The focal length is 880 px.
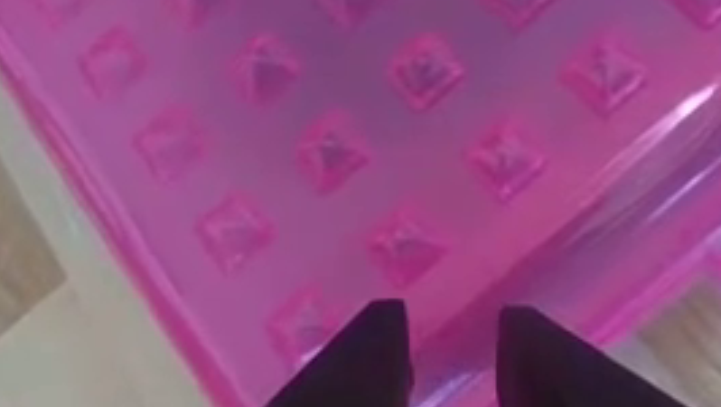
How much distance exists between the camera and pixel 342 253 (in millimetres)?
111

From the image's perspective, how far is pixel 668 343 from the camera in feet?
0.51

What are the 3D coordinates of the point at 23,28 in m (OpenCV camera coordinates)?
(-0.050, -0.026, 0.131)

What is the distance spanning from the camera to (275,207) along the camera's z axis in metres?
0.12

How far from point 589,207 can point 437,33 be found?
30 mm

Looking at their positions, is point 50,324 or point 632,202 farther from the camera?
point 50,324

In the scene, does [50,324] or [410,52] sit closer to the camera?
[410,52]

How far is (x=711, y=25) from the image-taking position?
4.22 inches

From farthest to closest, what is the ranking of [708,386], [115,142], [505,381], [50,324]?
[50,324] → [708,386] → [115,142] → [505,381]

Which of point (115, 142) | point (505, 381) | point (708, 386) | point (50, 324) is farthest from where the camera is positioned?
point (50, 324)

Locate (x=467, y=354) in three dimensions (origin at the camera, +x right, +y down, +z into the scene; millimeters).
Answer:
(13, 19, 110)

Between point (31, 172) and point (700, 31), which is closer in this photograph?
point (700, 31)

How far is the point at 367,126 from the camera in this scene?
0.375ft

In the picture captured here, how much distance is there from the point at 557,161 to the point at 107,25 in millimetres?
67

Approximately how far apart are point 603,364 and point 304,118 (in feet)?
0.17

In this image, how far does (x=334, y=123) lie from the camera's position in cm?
11.5

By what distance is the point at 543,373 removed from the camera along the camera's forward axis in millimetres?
86

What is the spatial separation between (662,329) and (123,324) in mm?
105

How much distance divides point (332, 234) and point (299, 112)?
17mm

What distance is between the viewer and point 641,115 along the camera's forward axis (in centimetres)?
10.7

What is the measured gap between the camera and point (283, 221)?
114 millimetres

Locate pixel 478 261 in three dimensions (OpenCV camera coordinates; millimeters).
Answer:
(14, 7, 108)
